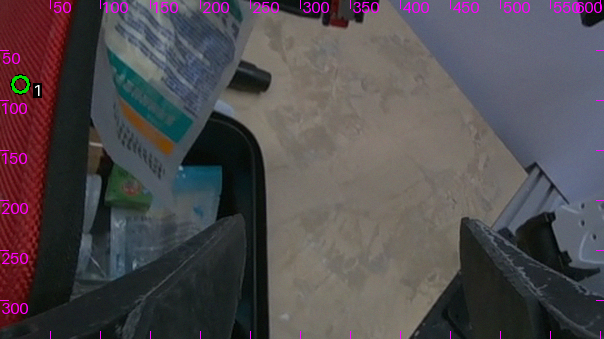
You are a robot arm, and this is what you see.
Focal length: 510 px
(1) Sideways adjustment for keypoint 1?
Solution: left by 3.3in
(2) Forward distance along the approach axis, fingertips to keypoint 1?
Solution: 0.6in
